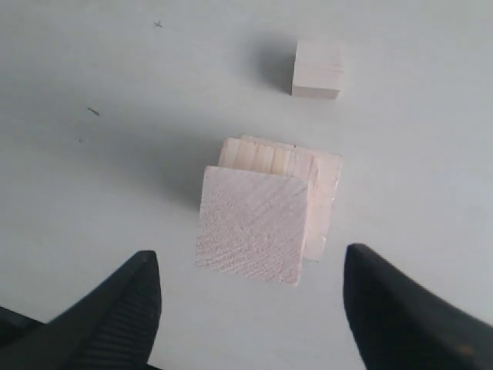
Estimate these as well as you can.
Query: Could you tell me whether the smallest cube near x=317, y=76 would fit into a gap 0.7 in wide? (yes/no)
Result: no
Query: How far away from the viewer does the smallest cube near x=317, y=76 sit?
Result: approx. 32.0 cm
